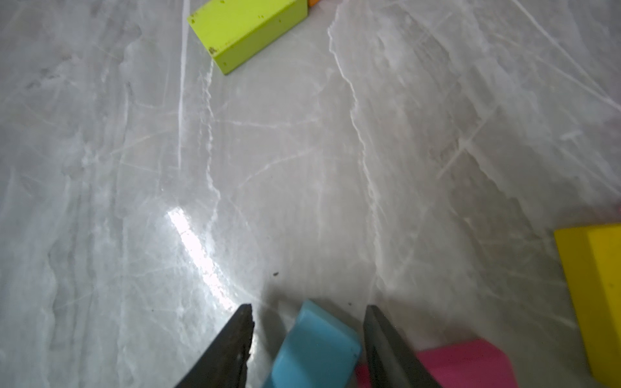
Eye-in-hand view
To center the blue block at pixel (x=311, y=360) on the tool axis, the gripper moves 0.1 centimetres to the right and 0.5 centimetres down.
In the gripper's frame, the lime green block at pixel (x=236, y=27)'s up/down displacement from the approach line is 11.0 centimetres up.
Looking through the camera, the lime green block at pixel (x=236, y=27) is about 11.6 centimetres away.
